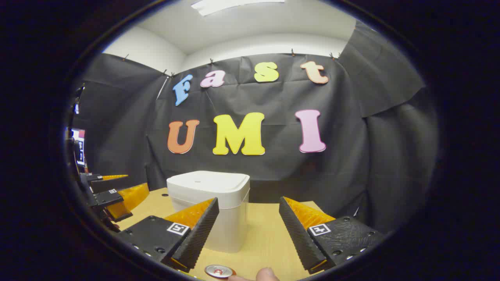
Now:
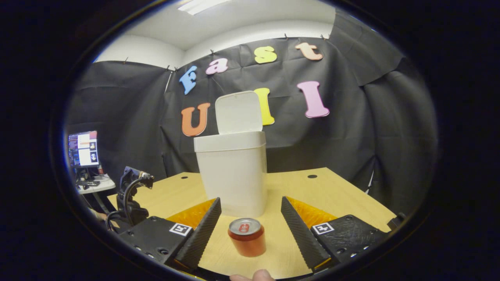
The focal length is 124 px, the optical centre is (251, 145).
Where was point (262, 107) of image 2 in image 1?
[254, 135]
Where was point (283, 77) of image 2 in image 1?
[281, 101]
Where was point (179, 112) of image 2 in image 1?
[167, 124]
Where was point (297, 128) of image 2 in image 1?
[288, 162]
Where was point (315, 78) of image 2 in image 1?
[316, 105]
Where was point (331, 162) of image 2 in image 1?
[319, 197]
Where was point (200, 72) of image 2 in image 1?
[195, 83]
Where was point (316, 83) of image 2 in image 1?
[317, 113]
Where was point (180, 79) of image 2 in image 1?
[174, 88]
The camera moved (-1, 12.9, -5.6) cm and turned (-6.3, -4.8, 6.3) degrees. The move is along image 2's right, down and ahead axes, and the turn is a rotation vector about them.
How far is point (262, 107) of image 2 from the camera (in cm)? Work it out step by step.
Same point in image 1: (254, 135)
Lens distortion: too large to triangulate
Depth by eye ≈ 82.7 cm
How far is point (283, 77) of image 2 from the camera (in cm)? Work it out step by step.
Same point in image 1: (281, 101)
Lens distortion: too large to triangulate
Depth by eye ≈ 77.3 cm
